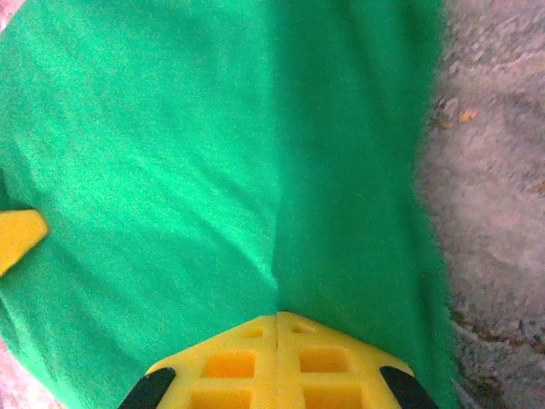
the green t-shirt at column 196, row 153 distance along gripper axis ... 3.6 cm
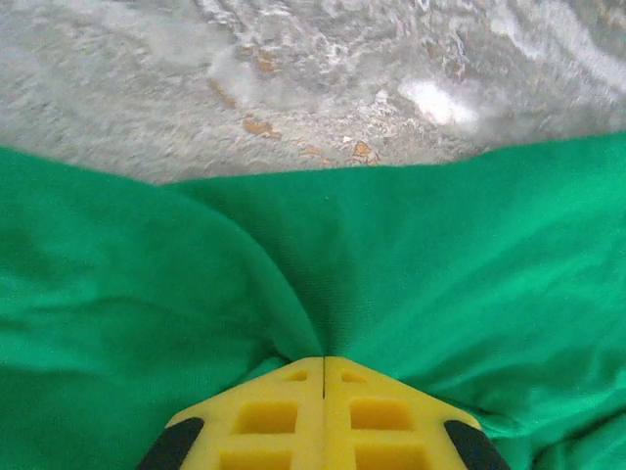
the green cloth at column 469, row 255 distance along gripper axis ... 4.1 cm
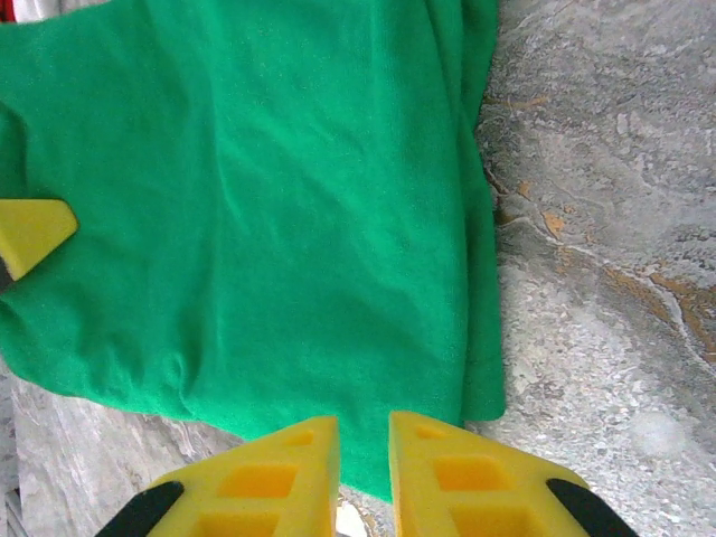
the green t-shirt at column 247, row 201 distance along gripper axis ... 9.3 cm
